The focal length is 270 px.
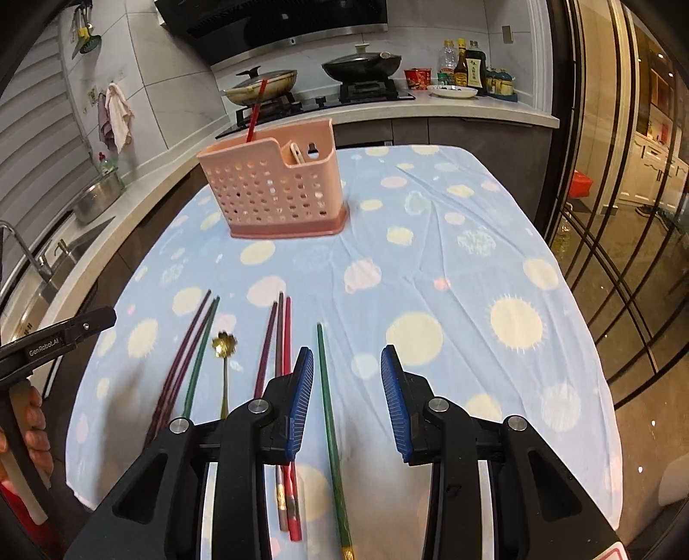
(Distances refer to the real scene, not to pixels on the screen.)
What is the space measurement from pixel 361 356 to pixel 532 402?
16.0 cm

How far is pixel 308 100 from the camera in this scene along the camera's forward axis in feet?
3.33

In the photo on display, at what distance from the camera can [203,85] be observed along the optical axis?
88.4 cm

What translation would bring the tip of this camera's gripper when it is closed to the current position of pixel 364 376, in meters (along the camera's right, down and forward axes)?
(0.015, 0.037, 0.088)

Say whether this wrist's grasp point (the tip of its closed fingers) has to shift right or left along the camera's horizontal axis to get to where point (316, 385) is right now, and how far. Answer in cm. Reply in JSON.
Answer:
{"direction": "left", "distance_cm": 2.7}

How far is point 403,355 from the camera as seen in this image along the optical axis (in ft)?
0.74

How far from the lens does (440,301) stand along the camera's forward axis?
0.26m

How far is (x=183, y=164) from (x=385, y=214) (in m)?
0.74

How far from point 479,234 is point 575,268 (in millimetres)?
901

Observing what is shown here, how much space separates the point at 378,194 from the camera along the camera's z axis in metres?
0.41

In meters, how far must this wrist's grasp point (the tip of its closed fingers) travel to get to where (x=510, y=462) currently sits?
0.09

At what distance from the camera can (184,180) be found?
71.2 cm

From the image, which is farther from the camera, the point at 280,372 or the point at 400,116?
the point at 400,116

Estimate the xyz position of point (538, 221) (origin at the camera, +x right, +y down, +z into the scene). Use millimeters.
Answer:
(870, -307, 948)

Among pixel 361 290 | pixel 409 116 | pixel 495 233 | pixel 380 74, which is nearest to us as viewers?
pixel 361 290

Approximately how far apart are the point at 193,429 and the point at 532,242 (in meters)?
0.39

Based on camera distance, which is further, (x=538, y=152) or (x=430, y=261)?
(x=538, y=152)

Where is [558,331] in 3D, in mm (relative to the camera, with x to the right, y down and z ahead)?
(215, 42, 206)

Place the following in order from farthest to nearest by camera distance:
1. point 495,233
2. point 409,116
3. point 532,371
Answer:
point 409,116, point 495,233, point 532,371

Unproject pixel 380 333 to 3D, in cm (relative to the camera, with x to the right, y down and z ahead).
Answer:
(3.1, 4.0, 24.3)

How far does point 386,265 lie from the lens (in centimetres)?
30.0

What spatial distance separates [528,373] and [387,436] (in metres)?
0.14

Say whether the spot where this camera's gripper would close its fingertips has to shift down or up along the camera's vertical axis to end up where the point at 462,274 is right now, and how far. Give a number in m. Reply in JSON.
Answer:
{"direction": "up", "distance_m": 0.054}

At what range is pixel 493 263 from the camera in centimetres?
27.7

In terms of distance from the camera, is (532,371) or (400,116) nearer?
(532,371)

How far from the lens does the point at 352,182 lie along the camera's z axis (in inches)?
17.76

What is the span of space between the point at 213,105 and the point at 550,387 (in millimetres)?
1588
